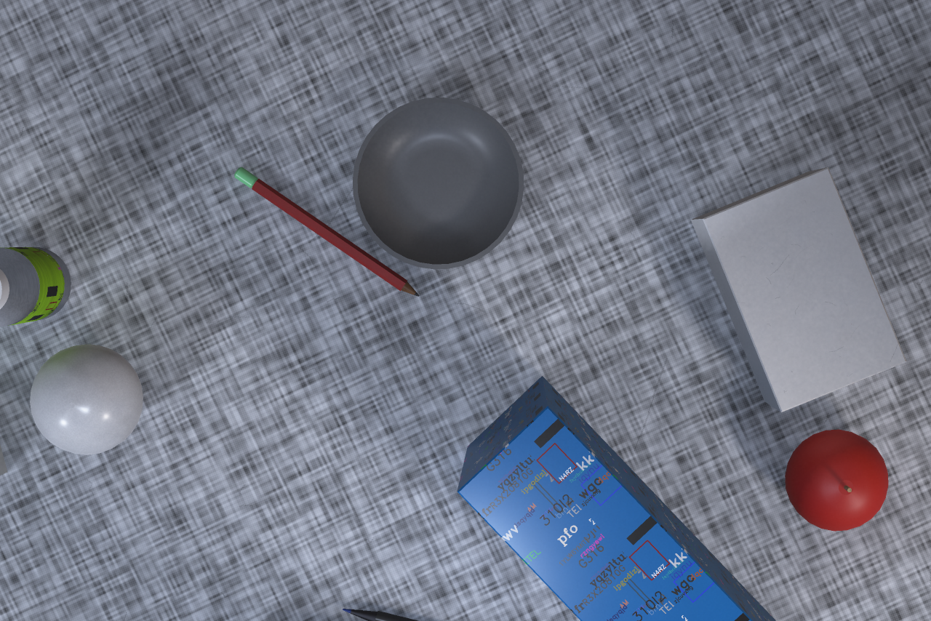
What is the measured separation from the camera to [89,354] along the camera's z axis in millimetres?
951

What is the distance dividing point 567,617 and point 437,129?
0.314 metres

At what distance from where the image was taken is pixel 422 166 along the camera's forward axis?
0.985 m

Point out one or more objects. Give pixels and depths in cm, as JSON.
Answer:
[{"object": "pencil", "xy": [324, 230], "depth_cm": 98.5}, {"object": "bowl", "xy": [438, 183], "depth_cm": 98.5}]

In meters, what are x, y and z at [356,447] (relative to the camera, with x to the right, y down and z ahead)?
(-0.068, 0.086, 0.999)

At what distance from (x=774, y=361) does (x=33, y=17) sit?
499mm

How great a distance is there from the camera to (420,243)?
38.66 inches

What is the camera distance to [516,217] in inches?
38.07

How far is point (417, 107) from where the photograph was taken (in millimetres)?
968

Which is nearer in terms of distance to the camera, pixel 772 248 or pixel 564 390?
pixel 772 248

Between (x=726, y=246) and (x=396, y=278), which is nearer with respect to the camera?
(x=726, y=246)

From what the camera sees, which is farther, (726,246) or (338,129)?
(338,129)

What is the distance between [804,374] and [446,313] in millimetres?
222

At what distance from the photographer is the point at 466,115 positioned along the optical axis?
3.187 feet

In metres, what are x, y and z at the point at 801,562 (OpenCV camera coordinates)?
(0.209, 0.156, 0.993)

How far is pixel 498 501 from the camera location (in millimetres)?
819

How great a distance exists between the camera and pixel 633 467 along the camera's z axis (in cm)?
99.4

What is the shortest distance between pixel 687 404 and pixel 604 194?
140 millimetres
